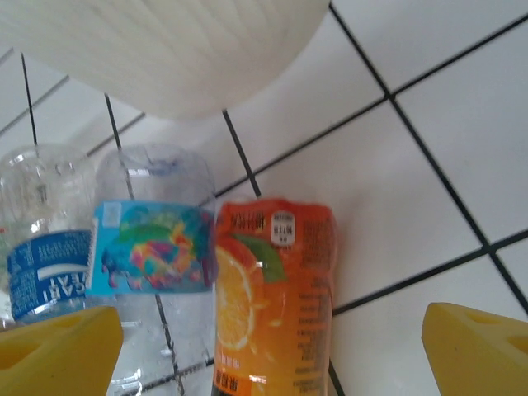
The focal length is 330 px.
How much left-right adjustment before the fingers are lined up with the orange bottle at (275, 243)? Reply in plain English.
Best guess: 3 millimetres right.

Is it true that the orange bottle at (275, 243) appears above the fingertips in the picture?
Yes.

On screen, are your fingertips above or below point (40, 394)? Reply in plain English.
The fingertips appear above point (40, 394) in the picture.

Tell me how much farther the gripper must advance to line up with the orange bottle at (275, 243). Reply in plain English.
49 millimetres along the approach axis.

